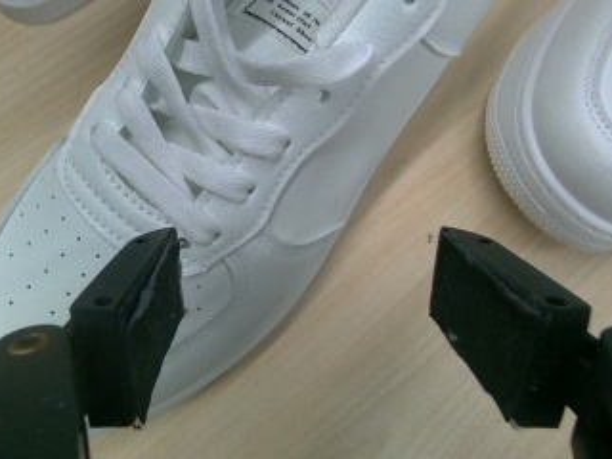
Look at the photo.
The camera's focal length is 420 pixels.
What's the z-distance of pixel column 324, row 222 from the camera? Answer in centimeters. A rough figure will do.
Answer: Roughly 16 centimeters from the viewpoint.
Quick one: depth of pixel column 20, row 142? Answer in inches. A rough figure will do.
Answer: Looks like 7 inches.
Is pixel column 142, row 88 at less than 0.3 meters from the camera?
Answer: yes
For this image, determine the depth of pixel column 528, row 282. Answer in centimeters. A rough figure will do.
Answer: Looks like 8 centimeters.
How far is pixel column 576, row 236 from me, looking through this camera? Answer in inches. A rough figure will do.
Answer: It's about 7 inches away.
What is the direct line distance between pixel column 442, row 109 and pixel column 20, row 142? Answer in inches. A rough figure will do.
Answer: My estimate is 8 inches.
